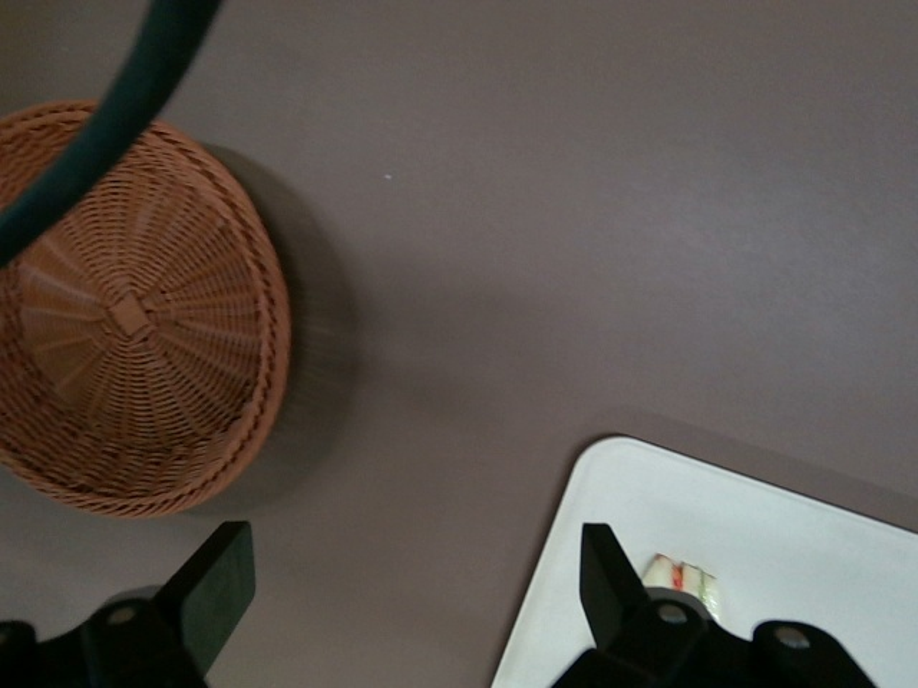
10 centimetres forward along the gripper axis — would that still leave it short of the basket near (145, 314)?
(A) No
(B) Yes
(B) Yes
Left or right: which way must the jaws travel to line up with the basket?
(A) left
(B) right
(A) left
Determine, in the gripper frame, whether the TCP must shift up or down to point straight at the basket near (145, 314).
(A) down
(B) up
(B) up
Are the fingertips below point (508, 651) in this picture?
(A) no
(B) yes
(A) no
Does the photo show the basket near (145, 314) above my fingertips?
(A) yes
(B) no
(A) yes
